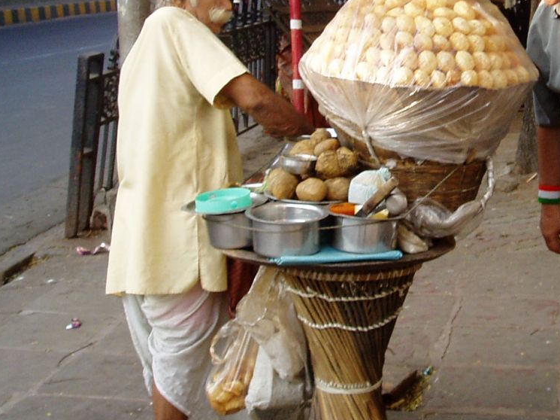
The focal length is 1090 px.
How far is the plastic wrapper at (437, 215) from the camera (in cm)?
296.5
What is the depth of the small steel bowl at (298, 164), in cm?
307.0
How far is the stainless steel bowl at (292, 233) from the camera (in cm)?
284.6
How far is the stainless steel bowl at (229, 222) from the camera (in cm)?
294.3
